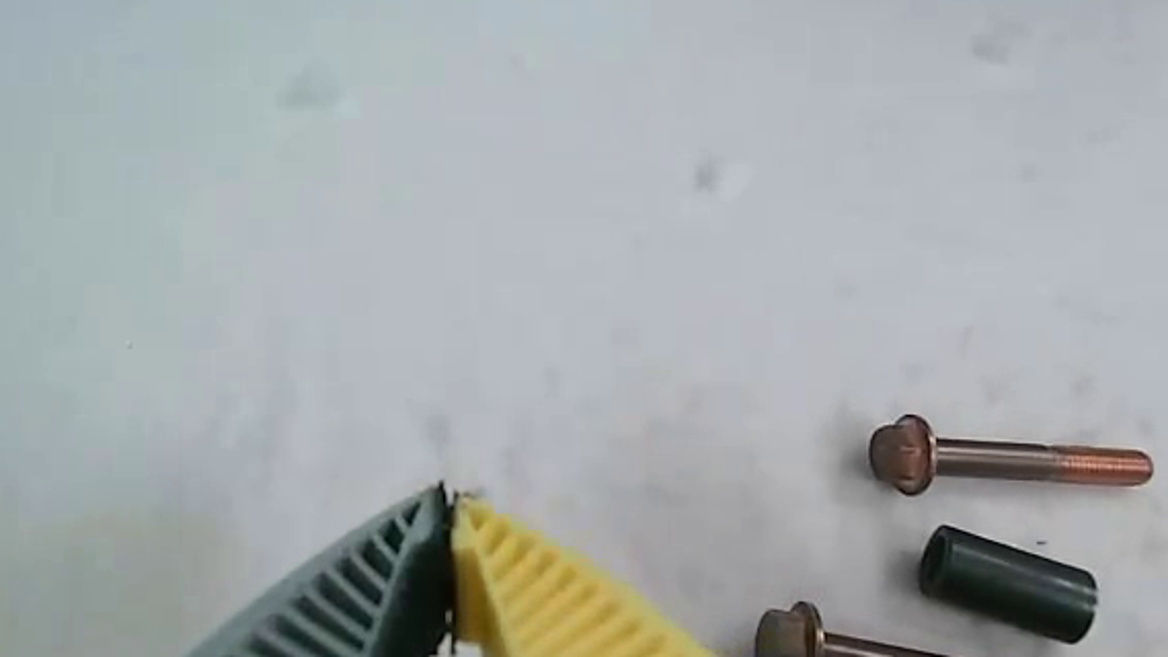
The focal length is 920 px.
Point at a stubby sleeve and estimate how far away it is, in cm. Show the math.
Position in the image: (1008, 582)
Opposite edges: (997, 619), (1021, 549)
Apparent size = sqrt((1021 - 997)^2 + (619 - 549)^2) = 74 px
Actual size ≈ 1.8 cm
Depth = focal length * actual size / apparent size = 920 * 1.8 / 74 = 22.4 cm
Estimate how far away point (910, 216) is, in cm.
30.4
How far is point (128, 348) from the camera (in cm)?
26.2
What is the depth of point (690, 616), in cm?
22.5
